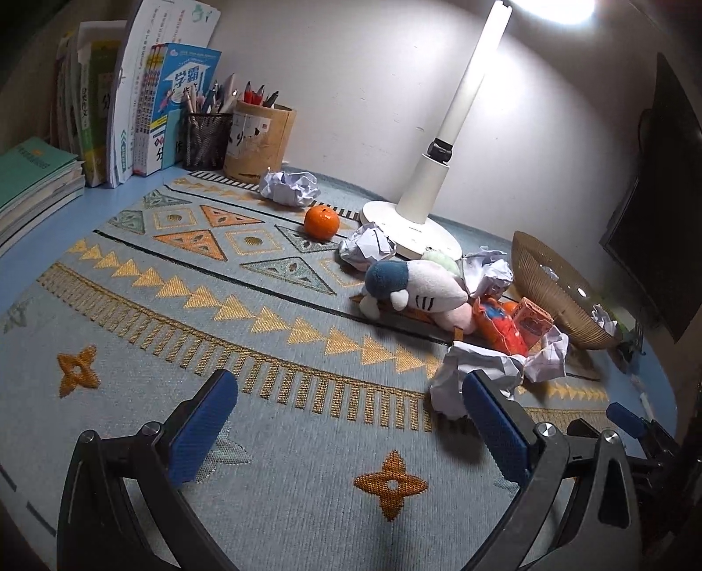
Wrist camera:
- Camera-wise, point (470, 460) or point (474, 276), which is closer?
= point (470, 460)
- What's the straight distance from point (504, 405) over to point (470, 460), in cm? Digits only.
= 10.1
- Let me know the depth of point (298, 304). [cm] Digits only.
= 20.7
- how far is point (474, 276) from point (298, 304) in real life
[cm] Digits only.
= 16.8
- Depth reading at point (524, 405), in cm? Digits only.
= 19.3
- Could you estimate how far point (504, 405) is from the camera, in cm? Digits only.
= 7.8
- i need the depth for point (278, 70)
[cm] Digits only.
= 31.9
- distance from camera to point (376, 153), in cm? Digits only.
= 40.0
